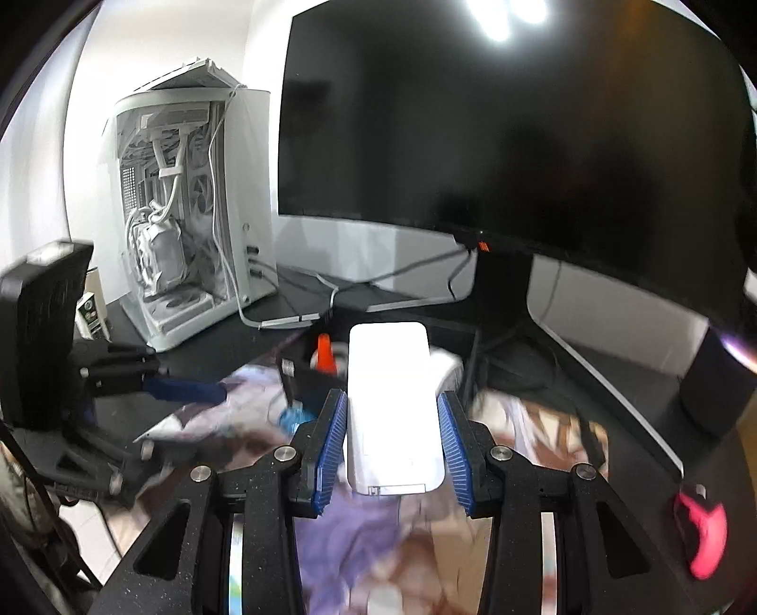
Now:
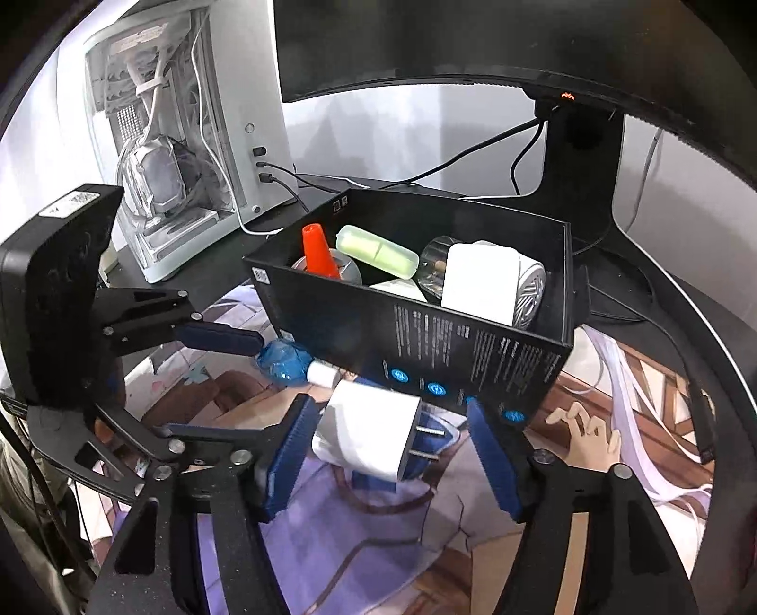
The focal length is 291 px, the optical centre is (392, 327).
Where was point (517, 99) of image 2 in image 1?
hidden
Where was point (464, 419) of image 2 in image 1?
hidden
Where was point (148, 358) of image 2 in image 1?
[172, 416]
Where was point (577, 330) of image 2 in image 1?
[491, 398]
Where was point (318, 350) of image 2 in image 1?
hidden
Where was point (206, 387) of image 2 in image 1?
[236, 439]
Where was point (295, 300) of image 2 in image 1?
[312, 384]
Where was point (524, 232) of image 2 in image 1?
[451, 338]
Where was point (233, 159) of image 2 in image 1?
[231, 253]
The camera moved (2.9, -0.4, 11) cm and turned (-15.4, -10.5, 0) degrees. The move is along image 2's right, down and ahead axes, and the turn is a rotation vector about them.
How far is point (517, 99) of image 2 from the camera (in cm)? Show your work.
Match in image 1: hidden, so can't triangulate
Depth ≈ 34.6 cm
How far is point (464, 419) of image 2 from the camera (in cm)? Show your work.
Match in image 1: hidden, so can't triangulate
Depth ≈ 15.2 cm
